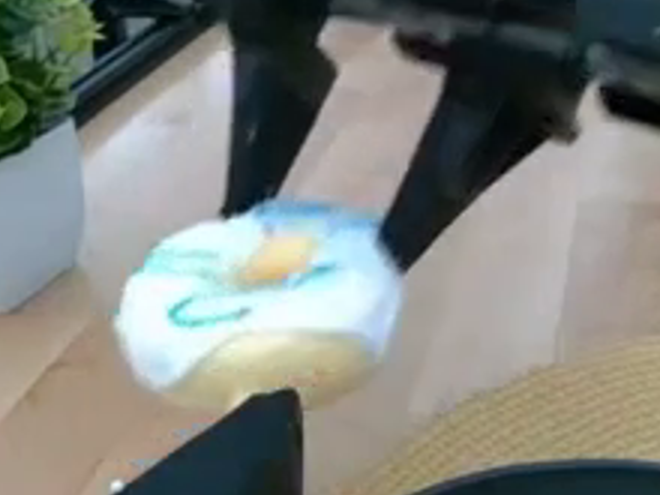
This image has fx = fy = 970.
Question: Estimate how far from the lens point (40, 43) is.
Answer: 0.390 m

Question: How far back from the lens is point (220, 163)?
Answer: 0.541 m

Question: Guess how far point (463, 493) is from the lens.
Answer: 0.268 m

